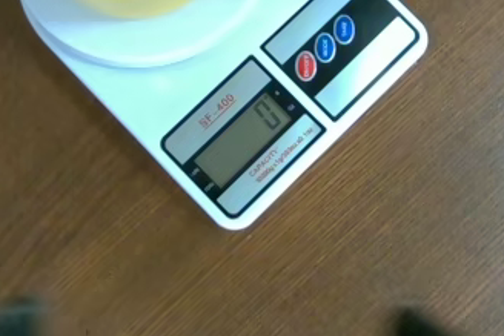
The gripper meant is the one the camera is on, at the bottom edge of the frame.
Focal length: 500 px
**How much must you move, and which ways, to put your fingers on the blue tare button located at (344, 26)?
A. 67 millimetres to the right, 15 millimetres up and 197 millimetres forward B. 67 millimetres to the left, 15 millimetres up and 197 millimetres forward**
A

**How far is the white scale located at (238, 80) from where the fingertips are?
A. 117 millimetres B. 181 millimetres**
B

